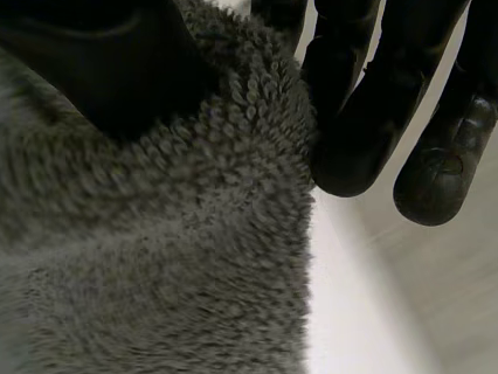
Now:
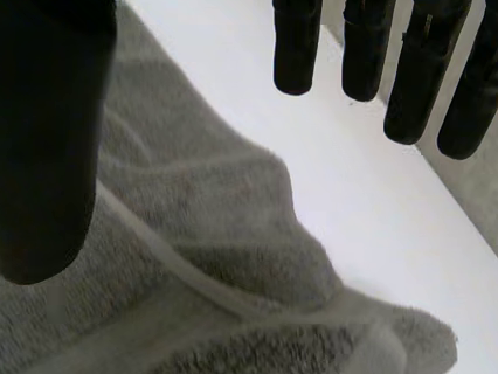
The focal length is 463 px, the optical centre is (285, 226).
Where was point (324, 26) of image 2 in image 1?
hidden
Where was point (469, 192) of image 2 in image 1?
[417, 320]
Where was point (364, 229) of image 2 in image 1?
[326, 359]
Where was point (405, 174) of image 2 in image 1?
[365, 301]
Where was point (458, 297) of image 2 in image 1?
out of view
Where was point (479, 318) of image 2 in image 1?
out of view
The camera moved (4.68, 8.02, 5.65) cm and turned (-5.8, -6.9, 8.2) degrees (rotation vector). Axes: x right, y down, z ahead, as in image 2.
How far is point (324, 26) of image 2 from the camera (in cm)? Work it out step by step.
In image 1: hidden, so can't triangulate
Estimated depth ≈ 72.2 cm
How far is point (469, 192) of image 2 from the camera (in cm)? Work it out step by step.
In image 1: (417, 320)
Lens distortion: small
Corrected for the turn = (417, 320) rotated by (5.8, 6.9, -8.2) degrees = (487, 251)
Parallax in y = 251 - 192 = 59 px
Pixels from centre = 251 - 226 = 25 px
Depth = (focal length * move down - pixels from centre * move ahead) / parallax = (463 * 8.02 - 25 * 5.65) / 59 = (3713.26 - 141.25) / 59 = 3572.01 / 59 = 60.5 cm
